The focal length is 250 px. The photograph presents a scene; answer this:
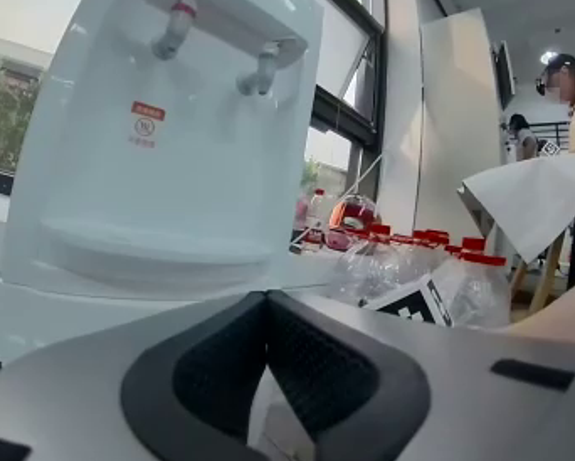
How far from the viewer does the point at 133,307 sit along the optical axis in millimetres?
213

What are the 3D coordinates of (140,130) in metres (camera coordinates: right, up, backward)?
(-0.144, 0.093, -0.209)

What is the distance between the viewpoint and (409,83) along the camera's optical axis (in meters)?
1.328

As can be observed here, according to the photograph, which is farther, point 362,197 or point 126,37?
point 362,197

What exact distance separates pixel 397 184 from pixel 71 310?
1.514 metres

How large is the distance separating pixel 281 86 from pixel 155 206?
0.723 ft

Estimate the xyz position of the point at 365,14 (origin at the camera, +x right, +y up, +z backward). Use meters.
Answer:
(0.561, 1.387, -1.260)

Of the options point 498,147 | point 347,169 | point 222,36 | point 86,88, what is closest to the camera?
point 86,88

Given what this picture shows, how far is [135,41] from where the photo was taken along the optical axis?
0.581 feet

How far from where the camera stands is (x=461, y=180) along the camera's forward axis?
116.1 centimetres

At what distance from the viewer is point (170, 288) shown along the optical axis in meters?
0.225

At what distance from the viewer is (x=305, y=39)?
11.03 inches

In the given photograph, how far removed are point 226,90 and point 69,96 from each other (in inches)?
6.65

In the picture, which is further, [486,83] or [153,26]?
[486,83]

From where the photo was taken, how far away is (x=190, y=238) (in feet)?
0.857

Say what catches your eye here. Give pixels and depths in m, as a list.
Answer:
- dispenser [165, 98]: 0.217 m

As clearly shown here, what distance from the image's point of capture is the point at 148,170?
0.223 m

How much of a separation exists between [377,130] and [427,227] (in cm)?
66.2
